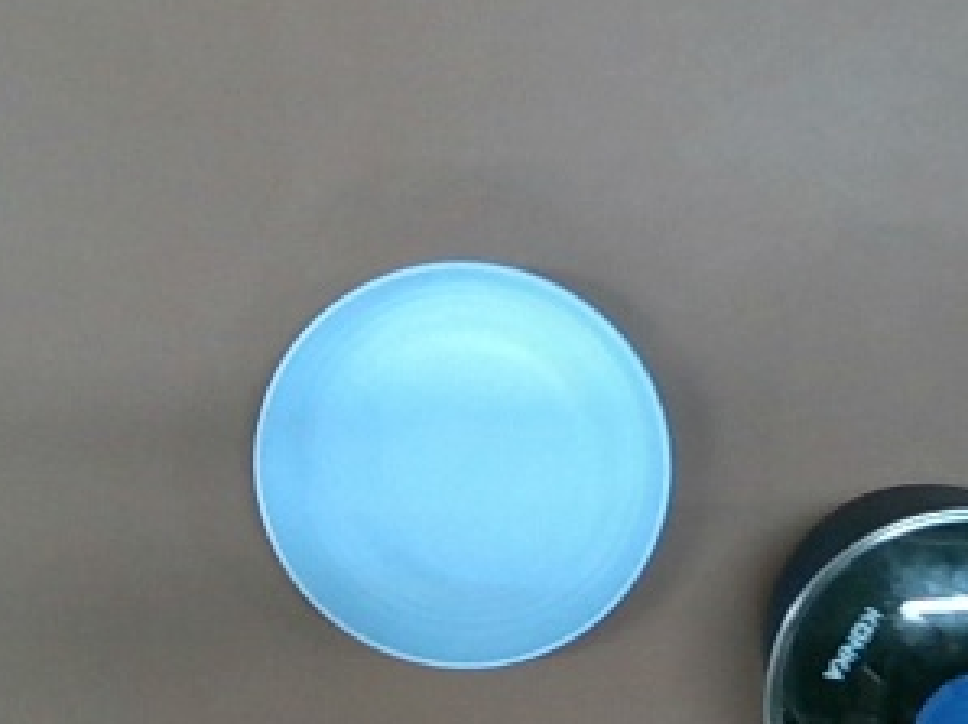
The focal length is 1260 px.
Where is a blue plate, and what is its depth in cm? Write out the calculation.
Position in the image: (459, 446)
Edge pixels: (254, 465), (670, 465)
Apparent span = 670 − 254 = 416 px
Real span ≈ 19.9 cm
Depth = focal length × real span / apparent span = 1260 × 19.9 / 416 = 60.3 cm
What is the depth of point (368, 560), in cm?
62.8
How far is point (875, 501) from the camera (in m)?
0.60
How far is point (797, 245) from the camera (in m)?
0.60
